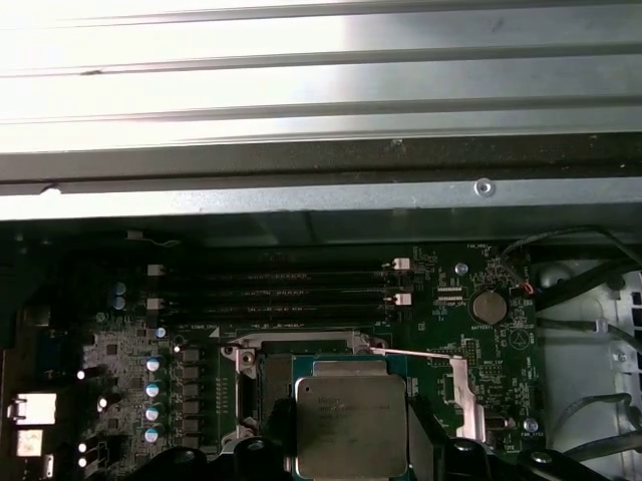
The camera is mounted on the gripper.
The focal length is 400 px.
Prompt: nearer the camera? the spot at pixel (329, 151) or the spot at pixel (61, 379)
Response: spot at pixel (329, 151)

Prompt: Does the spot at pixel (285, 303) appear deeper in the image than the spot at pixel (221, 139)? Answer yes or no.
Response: No

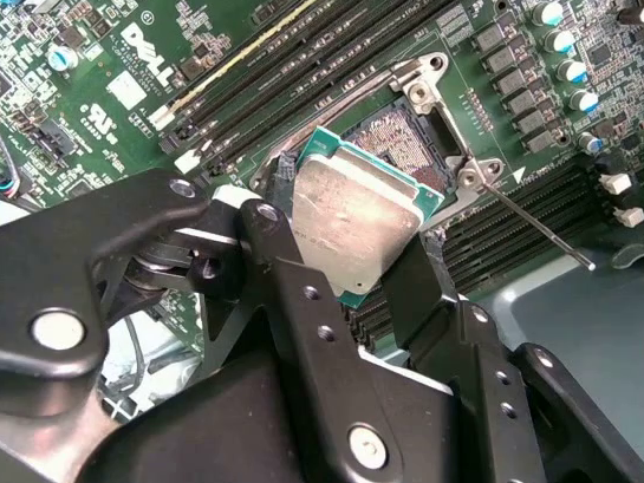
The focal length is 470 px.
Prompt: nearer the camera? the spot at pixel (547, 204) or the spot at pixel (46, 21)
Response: spot at pixel (46, 21)

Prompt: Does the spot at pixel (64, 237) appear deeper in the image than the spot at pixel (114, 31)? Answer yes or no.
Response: No

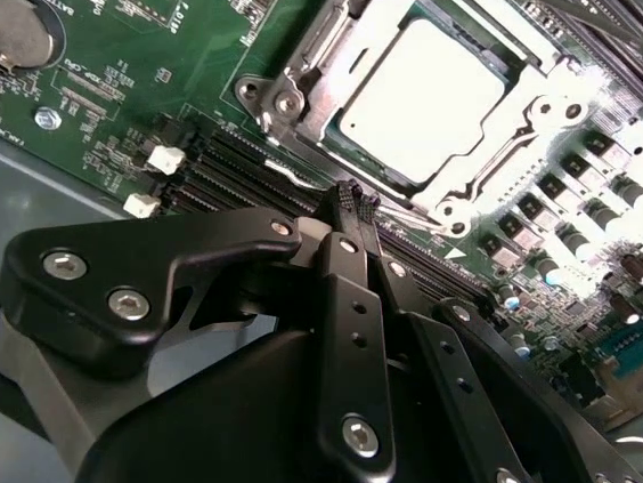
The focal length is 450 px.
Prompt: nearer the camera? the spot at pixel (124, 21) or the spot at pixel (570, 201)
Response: spot at pixel (124, 21)

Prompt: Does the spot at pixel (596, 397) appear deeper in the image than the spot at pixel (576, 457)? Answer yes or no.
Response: Yes

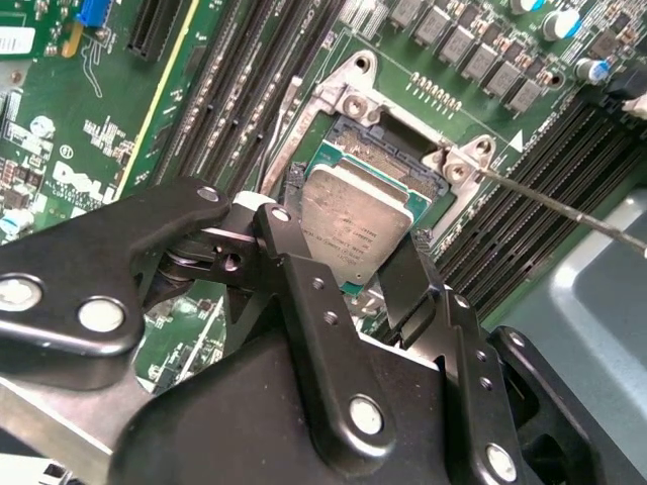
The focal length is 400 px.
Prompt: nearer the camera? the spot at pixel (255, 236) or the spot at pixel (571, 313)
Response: spot at pixel (255, 236)

